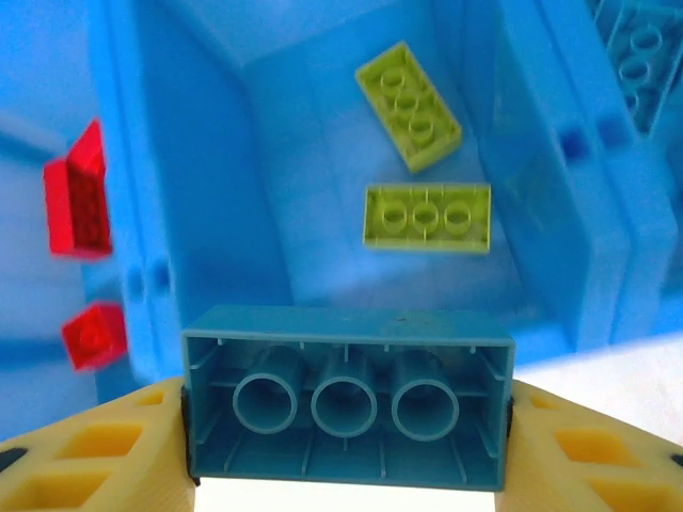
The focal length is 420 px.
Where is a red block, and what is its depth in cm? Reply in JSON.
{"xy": [96, 335], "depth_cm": 25.7}
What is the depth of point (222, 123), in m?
0.226
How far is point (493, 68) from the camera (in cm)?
16.0
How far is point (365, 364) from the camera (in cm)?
9.2
